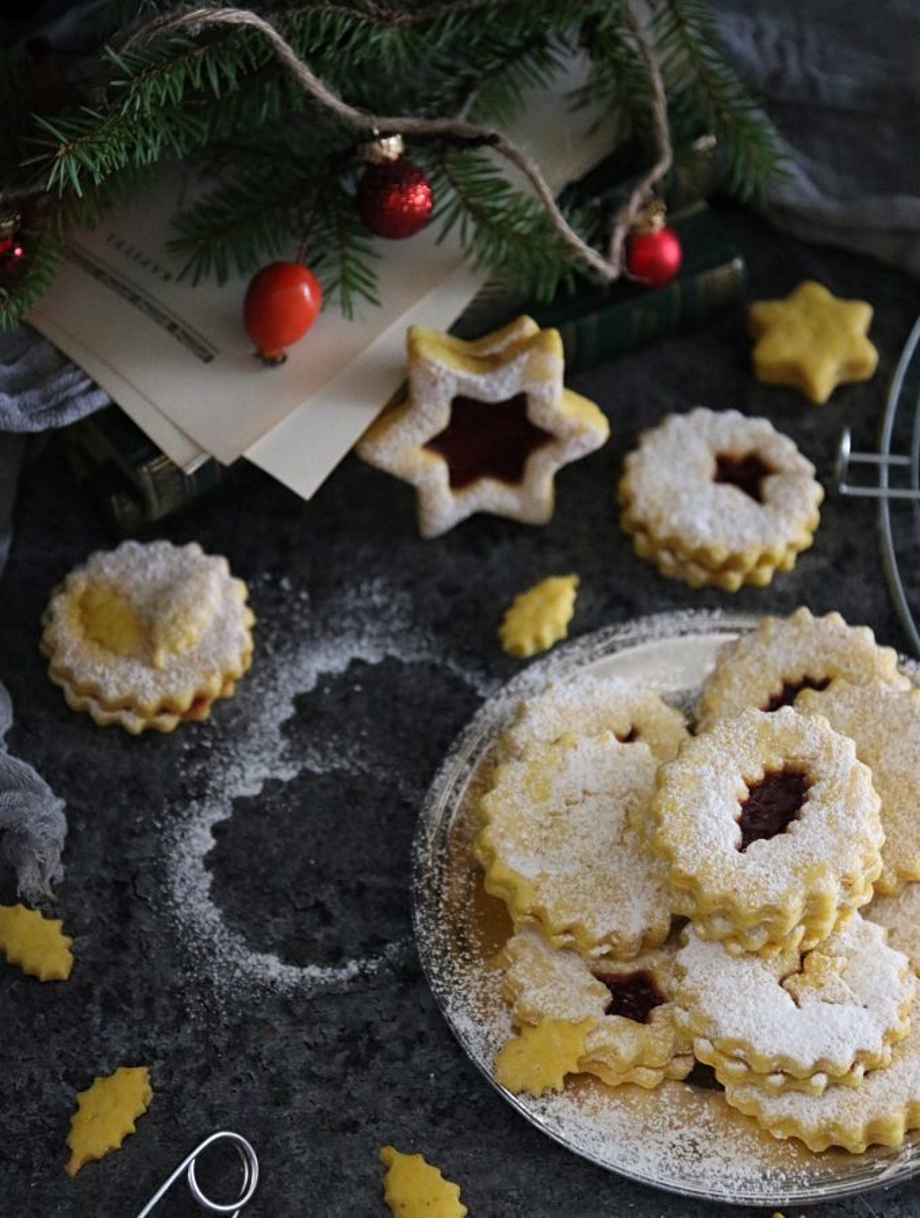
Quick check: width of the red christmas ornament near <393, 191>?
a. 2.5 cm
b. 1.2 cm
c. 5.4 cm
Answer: a
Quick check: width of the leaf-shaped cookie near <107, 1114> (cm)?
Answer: 1.5 cm.
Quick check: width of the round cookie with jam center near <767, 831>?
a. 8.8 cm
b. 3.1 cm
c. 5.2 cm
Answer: c
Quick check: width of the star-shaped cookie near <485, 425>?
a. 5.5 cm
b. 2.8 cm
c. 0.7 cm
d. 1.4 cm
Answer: a
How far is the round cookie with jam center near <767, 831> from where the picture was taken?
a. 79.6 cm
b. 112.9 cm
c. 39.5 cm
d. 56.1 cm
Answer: d
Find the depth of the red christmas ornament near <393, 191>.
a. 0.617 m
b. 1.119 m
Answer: a
